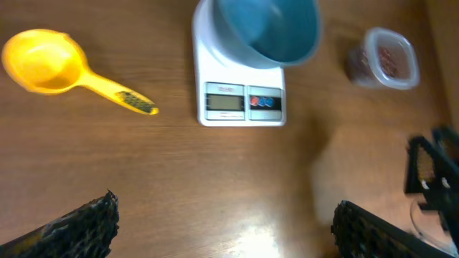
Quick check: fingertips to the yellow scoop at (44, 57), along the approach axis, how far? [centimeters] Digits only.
19.0

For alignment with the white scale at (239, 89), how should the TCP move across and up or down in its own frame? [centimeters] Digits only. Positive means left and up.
-1.5, -3.1

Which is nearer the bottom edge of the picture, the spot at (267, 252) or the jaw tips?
the spot at (267, 252)

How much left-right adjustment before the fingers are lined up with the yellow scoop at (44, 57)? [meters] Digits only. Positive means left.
+0.203

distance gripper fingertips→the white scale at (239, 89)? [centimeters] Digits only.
27.9

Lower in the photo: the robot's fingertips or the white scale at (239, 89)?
the robot's fingertips

